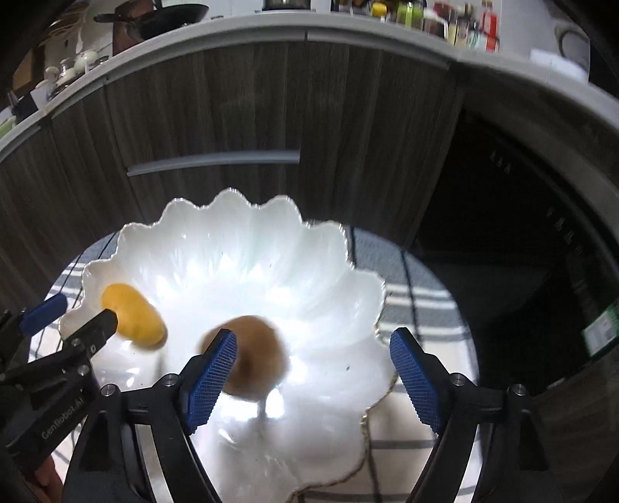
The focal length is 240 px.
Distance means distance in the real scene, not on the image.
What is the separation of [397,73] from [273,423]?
26.72 inches

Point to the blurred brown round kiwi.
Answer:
(255, 356)

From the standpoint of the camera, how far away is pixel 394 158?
1.948 ft

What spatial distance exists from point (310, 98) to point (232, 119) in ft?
0.677

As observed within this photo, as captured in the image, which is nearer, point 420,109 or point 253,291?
point 253,291

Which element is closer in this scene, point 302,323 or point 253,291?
point 302,323

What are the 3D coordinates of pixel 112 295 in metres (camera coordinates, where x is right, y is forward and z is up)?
(-0.187, 0.162, -0.027)

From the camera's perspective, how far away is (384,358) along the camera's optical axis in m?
0.137

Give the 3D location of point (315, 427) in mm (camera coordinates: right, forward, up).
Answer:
(2, 140, -113)

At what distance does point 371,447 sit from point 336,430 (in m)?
0.057

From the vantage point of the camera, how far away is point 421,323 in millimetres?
225

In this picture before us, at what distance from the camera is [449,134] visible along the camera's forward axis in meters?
0.495

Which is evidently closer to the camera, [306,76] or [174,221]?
[174,221]

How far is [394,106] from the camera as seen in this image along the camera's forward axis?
0.477m

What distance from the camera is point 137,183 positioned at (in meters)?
0.612

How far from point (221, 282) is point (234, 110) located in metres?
0.494

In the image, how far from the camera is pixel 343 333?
18.1 cm

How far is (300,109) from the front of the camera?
1.623 ft
